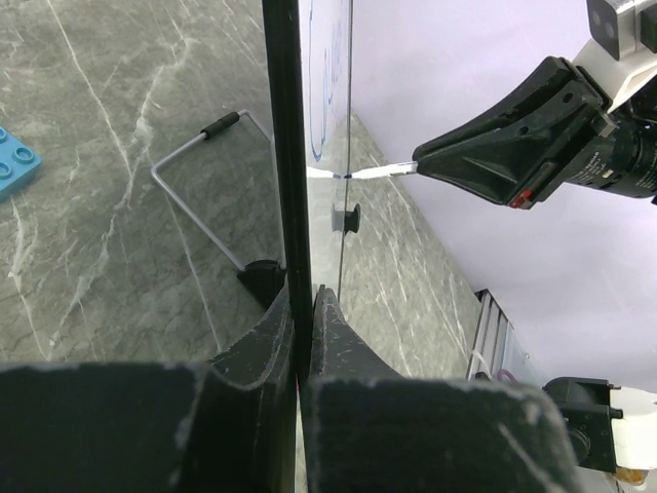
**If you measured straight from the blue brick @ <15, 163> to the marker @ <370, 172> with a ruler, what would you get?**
233 millimeters

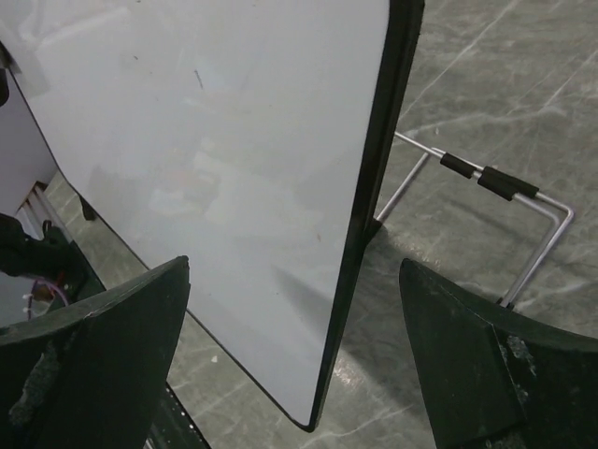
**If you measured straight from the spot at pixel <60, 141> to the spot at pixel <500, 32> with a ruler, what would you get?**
486 millimeters

